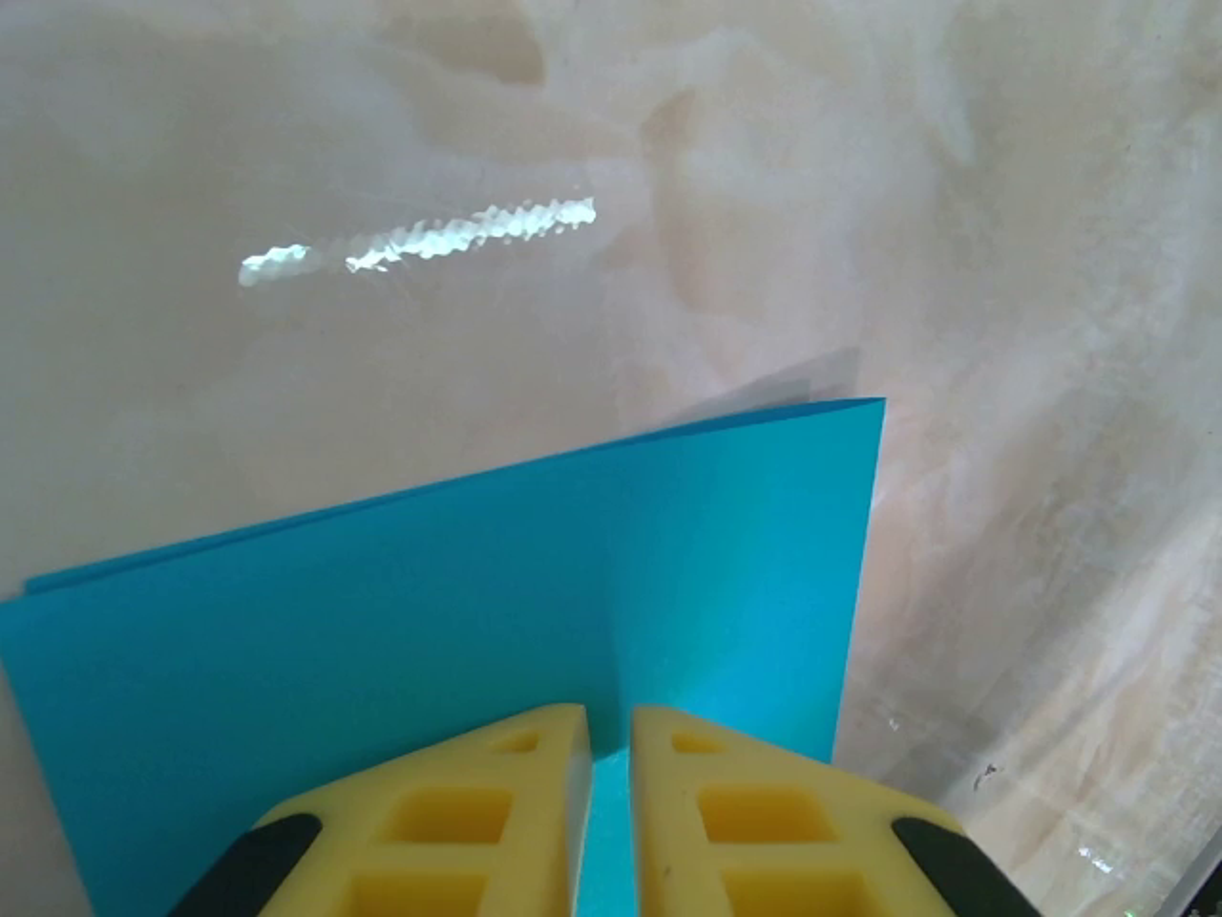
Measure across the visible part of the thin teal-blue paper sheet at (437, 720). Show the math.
True size ≈ 10.2 cm
Edge pixels: (59, 809), (850, 623)
Size in pixels = sqrt((850 - 59)^2 + (809 - 623)^2) = 813 px
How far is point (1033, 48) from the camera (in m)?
0.105
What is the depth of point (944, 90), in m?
0.097
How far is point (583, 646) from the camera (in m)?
0.089
